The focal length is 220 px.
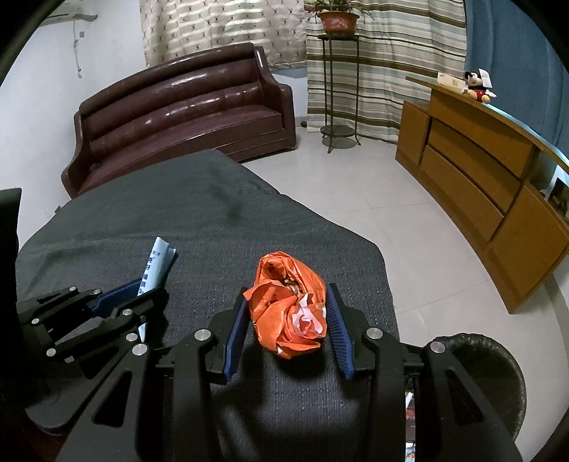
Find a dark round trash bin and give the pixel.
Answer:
(487, 380)

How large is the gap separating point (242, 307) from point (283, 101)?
159.7 centimetres

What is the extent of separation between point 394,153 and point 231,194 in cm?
169.9

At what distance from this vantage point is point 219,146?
4.587 feet

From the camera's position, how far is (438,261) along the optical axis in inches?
32.80

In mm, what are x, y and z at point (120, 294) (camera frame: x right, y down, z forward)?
(-131, 43, 130)

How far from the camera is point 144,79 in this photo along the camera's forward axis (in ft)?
3.814

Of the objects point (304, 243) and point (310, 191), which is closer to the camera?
point (304, 243)

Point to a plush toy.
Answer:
(478, 87)

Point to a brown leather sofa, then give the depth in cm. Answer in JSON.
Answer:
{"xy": [184, 110], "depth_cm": 143.8}

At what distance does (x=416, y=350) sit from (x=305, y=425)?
0.079 metres

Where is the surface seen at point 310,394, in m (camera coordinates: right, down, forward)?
(0.013, 0.091, 0.105)

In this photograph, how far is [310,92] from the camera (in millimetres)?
1691

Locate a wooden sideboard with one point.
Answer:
(490, 178)

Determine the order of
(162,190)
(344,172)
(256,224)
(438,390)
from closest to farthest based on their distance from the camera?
(438,390) < (256,224) < (162,190) < (344,172)

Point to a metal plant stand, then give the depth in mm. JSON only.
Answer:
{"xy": [339, 131], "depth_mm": 1574}

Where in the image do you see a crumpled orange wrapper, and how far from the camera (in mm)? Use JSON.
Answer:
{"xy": [288, 306], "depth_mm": 95}

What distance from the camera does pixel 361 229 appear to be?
3.343 ft

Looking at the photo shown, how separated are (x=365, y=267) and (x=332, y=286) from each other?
7.0 centimetres

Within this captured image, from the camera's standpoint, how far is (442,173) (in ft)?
3.214

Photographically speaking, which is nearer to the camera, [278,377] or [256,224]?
[278,377]

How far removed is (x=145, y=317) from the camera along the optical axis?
11.6cm

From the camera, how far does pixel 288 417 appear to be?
9.5 centimetres
